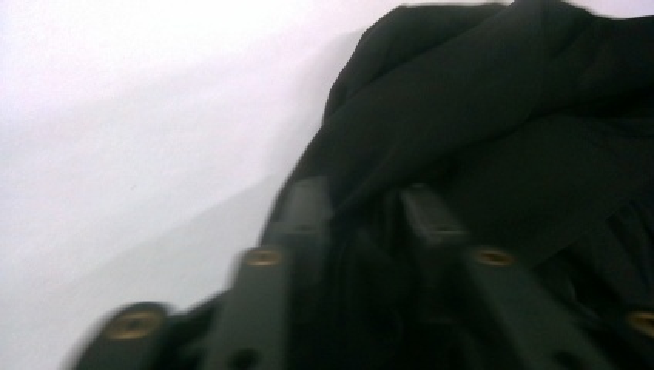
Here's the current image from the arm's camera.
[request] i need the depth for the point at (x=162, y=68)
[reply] Somewhere near 130 millimeters.
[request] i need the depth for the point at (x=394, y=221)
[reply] Somewhere near 98 millimeters.
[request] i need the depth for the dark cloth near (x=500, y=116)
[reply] Somewhere near 144 millimeters.
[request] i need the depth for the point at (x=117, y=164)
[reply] Somewhere near 108 millimeters.
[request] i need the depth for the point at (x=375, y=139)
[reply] Somewhere near 113 millimeters.
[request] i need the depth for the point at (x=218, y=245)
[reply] Somewhere near 104 millimeters.
